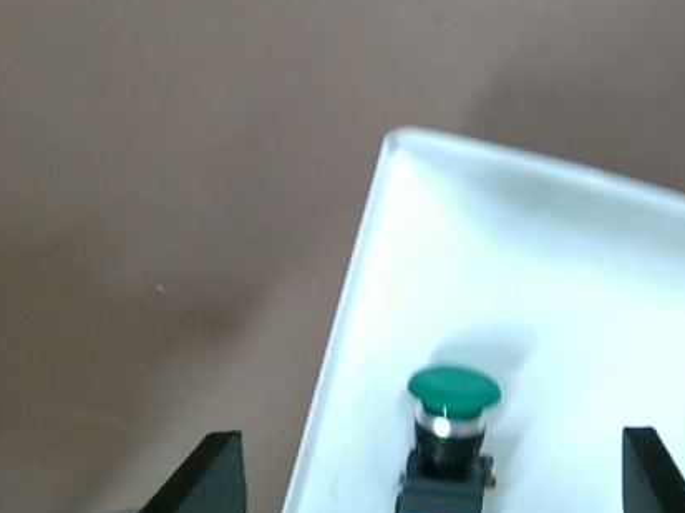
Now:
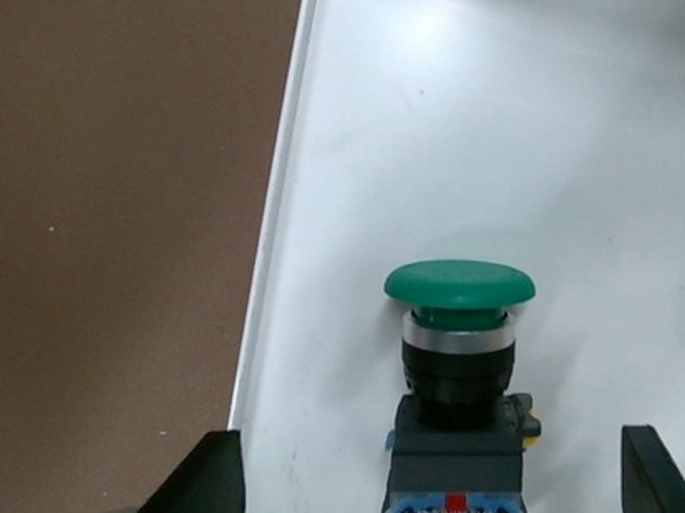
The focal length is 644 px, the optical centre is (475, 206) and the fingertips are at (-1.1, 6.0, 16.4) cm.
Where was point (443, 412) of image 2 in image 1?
[436, 467]
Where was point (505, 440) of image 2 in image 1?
[472, 487]
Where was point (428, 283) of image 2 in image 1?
[435, 388]
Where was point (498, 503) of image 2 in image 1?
out of view
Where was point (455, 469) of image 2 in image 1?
[440, 502]
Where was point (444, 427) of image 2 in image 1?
[435, 476]
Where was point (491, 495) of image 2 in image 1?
out of view
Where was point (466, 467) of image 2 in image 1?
[447, 502]
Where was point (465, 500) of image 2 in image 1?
out of view
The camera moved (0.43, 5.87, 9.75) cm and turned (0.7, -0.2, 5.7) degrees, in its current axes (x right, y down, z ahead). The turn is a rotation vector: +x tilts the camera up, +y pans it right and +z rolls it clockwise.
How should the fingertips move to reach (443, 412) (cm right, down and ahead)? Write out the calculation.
Match in image 1: (436, 467)
Lens distortion: small
Without the rotation = (436, 467) rotated by (-0.7, 0.2, -5.7) degrees = (465, 479)
Disparity in y = 479 − 412 = 67 px
Pixels from centre = 479 − 206 = 273 px
Depth = (focal length × move down − pixels from centre × move ahead) ÷ disparity = (644 × 5.87 − 273 × 9.75) ÷ 67 = (3780.28 − 2661.75) ÷ 67 = 1118.53 ÷ 67 = 16.7 cm
Right of the camera = (x − centre x) × depth ÷ focal length = (443 − 475) × 16.7 ÷ 644 = -0.8 cm
Down from the camera = (y − centre y) × depth ÷ focal length = (412 − 206) × 16.7 ÷ 644 = 5.3 cm
From the fingertips = (right, down, depth) − fingertips = (-0.8, 5.3, 16.7) − (-1.1, 6.0, 16.4) = (0.3, -0.7, 0.3) cm
If I closed now, would that point be between the fingertips? yes
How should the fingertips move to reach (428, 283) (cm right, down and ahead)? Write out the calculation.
Match in image 1: (435, 388)
Lens distortion: small
Without the rotation = (435, 388) rotated by (-0.7, 0.2, -5.7) degrees = (456, 399)
Disparity in y = 399 − 283 = 116 px
Pixels from centre = 399 − 206 = 193 px
Depth = (focal length × move down − pixels from centre × move ahead) ÷ disparity = (644 × 5.87 − 193 × 9.75) ÷ 116 = (3780.28 − 1881.75) ÷ 116 = 1898.53 ÷ 116 = 16.4 cm
Right of the camera = (x − centre x) × depth ÷ focal length = (428 − 475) × 16.4 ÷ 644 = -1.2 cm
Down from the camera = (y − centre y) × depth ÷ focal length = (283 − 206) × 16.4 ÷ 644 = 2.0 cm
From the fingertips = (right, down, depth) − fingertips = (-1.2, 2.0, 16.4) − (-1.1, 6.0, 16.4) = (-0.1, -4.0, 0.0) cm
If I closed now, would that point be between the fingertips? no
